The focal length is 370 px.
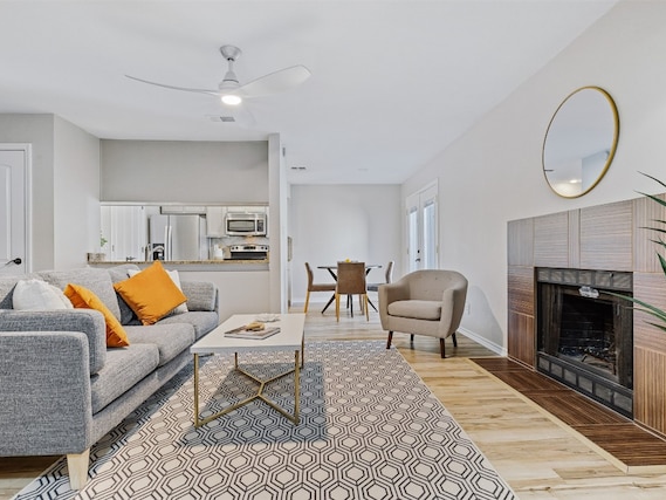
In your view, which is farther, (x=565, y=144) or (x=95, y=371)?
(x=565, y=144)

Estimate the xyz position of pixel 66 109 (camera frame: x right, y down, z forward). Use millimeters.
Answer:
(-2778, -1462, 3866)

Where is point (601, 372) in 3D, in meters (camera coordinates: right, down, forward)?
(1.71, 0.79, 2.38)

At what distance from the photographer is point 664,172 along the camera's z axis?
1.93 metres

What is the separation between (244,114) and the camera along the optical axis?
11.4 feet

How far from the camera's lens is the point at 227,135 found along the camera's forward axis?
4.69m

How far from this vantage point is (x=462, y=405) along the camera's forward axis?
2384mm

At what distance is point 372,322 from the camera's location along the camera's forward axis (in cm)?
527

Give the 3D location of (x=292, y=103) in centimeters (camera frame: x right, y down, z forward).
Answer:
(-40, -143, 363)

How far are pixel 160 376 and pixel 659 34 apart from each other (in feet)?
11.2

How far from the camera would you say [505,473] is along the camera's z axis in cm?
166

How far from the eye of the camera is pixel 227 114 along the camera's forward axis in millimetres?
3922

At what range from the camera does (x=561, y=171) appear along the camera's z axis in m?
2.69

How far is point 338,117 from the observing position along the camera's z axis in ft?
13.2

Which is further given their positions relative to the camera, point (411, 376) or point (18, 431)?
point (411, 376)

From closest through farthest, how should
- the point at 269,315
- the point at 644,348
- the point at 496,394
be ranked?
the point at 644,348
the point at 496,394
the point at 269,315

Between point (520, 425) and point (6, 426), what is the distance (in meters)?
2.48

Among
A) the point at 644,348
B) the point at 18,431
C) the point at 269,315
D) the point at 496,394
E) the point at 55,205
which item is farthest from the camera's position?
the point at 55,205

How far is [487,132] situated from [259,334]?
3.20 m

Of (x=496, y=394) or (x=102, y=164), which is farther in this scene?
(x=102, y=164)

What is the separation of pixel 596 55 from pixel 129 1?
289 cm

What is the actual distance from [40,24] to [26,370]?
2.24m

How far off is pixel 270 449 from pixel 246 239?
3565 mm
